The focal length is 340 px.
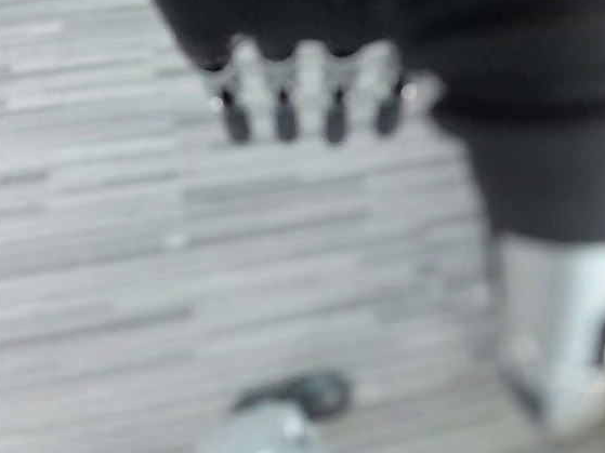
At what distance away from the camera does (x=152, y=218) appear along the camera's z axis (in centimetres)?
54.4

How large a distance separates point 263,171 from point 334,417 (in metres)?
0.40

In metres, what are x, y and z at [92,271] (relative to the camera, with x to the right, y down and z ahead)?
(-0.305, 0.067, 0.499)

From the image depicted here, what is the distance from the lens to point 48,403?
414 millimetres

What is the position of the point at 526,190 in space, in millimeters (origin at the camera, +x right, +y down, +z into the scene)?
(72, -11, 109)

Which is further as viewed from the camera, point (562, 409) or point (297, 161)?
point (297, 161)

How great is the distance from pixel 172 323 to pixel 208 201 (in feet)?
0.66

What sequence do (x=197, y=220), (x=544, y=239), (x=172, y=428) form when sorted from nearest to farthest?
(x=544, y=239) < (x=172, y=428) < (x=197, y=220)

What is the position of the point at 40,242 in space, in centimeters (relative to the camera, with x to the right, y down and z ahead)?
(-38.7, 2.5, 51.3)

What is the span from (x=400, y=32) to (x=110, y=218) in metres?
0.55

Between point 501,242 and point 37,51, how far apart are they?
863 millimetres

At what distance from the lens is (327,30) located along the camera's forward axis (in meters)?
0.09

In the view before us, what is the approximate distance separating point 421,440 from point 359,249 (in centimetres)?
30.1

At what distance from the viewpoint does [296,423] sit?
0.25 meters

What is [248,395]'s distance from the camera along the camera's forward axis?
443 millimetres

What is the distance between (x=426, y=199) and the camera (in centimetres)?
58.6

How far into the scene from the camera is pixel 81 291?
48.6 cm

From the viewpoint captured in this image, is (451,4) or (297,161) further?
(297,161)

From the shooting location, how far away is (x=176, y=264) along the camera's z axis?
51.5cm

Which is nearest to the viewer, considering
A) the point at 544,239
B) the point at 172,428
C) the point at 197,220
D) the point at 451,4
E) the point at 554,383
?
the point at 451,4

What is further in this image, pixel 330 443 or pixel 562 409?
pixel 330 443

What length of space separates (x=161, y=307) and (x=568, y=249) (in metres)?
0.49

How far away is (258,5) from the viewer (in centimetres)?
8.2
